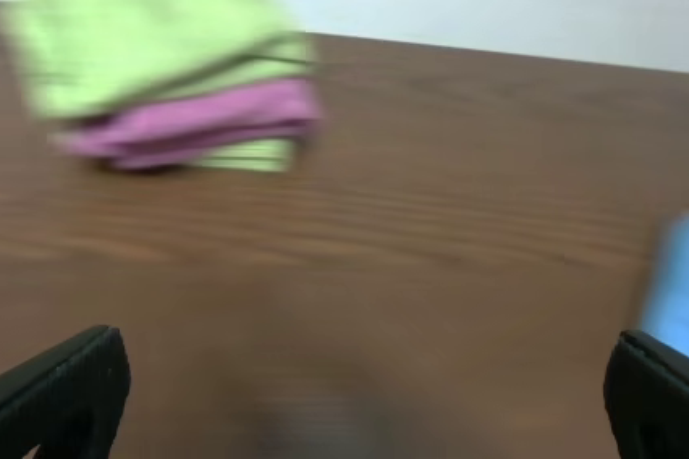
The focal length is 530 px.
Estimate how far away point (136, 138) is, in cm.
30.5
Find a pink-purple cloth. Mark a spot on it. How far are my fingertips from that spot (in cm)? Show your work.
Where the fingertips would meet: pixel (356, 355), depth ~ 9.5 cm
Pink-purple cloth: pixel (165, 133), depth ~ 31.4 cm
Forward = object depth - fingertip depth = 31.4 - 9.5 = 21.9 cm
Right of the fingertips ~ -11.6 cm
Down from the fingertips ~ -5.5 cm
Total distance = sqrt(forward**2 + right**2 + down**2) = sqrt(21.9**2 + (-11.6)**2 + (-5.5)**2) = 25.4 cm
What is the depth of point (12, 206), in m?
0.321
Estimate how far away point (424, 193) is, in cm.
39.8
